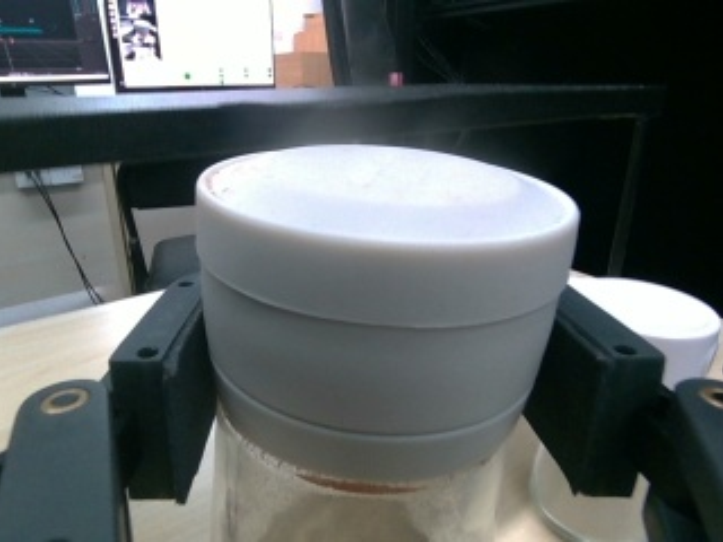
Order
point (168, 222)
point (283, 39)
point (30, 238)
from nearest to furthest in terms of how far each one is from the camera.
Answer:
point (30, 238)
point (168, 222)
point (283, 39)

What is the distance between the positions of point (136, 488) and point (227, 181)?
48 millimetres

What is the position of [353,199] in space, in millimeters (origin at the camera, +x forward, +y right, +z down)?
(67, -1, -10)

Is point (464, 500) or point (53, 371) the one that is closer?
point (464, 500)

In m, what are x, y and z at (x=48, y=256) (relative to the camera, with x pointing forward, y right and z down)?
(1.333, -0.905, -0.042)

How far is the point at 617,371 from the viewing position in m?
0.07

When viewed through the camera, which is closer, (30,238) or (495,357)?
(495,357)

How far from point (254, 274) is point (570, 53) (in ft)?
4.81

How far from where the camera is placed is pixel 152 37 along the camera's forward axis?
1.61 meters

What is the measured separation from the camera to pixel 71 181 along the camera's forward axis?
1.32m

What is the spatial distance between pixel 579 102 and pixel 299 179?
0.875 feet

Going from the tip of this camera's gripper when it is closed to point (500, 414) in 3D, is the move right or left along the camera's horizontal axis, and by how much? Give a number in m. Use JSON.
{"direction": "right", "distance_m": 0.020}

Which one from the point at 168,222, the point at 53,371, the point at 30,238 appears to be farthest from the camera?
the point at 168,222

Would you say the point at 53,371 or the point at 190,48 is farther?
the point at 190,48

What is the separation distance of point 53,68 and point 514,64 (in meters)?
1.43

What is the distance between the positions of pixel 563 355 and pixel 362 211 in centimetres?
4.2

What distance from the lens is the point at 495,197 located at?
0.242 ft

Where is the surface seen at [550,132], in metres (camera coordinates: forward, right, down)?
(1.417, 0.521, -0.387)

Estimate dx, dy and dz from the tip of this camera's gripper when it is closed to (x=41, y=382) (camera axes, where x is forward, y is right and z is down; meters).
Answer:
(0.271, -0.267, 0.087)

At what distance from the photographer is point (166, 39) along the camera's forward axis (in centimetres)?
163.5

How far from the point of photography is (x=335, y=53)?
1.92m

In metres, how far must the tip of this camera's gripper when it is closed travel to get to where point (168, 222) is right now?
1.53

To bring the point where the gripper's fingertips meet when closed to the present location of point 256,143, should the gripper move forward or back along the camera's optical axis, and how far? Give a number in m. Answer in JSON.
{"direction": "forward", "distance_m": 0.061}

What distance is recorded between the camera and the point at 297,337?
6.0 cm

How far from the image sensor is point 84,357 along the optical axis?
1.389 feet

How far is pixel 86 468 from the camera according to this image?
0.169ft

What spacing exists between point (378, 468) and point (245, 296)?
0.096 feet
